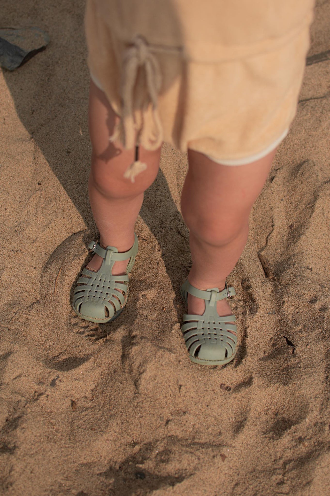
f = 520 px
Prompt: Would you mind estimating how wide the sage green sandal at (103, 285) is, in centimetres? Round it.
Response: About 7 centimetres across.

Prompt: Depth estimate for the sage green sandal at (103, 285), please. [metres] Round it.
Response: Maybe 0.67 metres.

